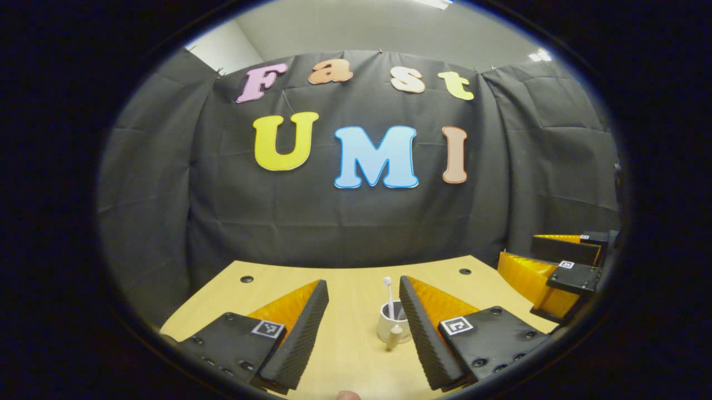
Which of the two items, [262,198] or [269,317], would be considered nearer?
[269,317]

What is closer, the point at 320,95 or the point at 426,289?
the point at 426,289

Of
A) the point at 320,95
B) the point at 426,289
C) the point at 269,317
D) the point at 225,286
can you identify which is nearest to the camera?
the point at 269,317

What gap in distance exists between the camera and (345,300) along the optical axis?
45.9 cm

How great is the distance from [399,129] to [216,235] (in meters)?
1.037

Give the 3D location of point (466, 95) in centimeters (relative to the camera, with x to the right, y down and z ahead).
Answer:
(54.9, -61.8, 59.5)

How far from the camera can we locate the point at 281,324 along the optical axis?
2.52 inches

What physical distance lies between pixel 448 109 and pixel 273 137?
31.73 inches

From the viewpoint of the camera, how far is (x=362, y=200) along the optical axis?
701 millimetres

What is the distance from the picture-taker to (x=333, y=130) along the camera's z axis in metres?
0.654

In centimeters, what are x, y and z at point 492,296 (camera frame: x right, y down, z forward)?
(42.9, 33.2, 36.1)

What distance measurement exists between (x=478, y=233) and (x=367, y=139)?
691mm

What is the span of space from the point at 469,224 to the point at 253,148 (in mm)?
1042

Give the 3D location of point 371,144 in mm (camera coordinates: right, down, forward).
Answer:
(61, -272, 665)

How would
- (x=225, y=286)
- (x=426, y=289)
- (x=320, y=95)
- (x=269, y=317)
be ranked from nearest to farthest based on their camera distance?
(x=269, y=317) → (x=426, y=289) → (x=225, y=286) → (x=320, y=95)

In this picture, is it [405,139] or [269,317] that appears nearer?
[269,317]

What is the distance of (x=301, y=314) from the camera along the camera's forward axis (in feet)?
0.271

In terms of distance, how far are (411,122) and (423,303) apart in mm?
765

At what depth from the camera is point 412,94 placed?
64.2 cm

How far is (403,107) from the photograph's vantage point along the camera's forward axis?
653 millimetres

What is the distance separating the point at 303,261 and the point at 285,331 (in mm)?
718

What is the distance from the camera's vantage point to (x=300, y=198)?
68.9 cm

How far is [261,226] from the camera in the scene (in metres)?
0.693
